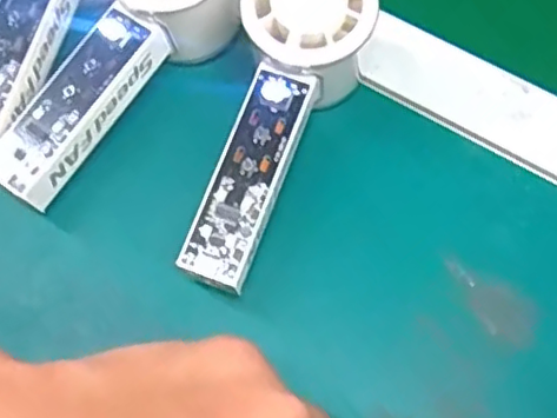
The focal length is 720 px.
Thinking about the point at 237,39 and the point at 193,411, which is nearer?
the point at 193,411

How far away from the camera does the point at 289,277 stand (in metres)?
0.321

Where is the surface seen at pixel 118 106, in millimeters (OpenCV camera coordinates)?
(-73, -47, 327)

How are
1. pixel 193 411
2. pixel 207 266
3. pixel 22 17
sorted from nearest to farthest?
pixel 193 411, pixel 207 266, pixel 22 17

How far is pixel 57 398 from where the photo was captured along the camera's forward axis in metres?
0.172

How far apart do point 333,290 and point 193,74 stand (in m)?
0.126

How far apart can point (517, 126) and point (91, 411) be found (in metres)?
0.250

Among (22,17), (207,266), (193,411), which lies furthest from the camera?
(22,17)

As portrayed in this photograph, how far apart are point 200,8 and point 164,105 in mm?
53

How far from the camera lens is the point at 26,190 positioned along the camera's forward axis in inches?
12.08

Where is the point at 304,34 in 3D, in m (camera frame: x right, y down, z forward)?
(0.011, -0.073, 0.300)

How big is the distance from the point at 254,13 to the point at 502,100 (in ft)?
0.431

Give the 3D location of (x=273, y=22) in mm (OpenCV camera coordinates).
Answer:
(-2, -79, 303)

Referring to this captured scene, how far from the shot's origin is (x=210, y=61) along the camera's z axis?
357mm

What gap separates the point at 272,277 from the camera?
321 millimetres

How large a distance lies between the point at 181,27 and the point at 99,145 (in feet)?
0.220

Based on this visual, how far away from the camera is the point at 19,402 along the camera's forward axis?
0.169 m

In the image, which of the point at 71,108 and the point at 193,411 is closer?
the point at 193,411

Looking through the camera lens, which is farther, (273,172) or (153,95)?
(153,95)

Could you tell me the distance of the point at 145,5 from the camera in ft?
1.020

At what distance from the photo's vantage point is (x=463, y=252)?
0.325m

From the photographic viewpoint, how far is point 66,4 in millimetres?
342

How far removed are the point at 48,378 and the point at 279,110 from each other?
16.6 centimetres
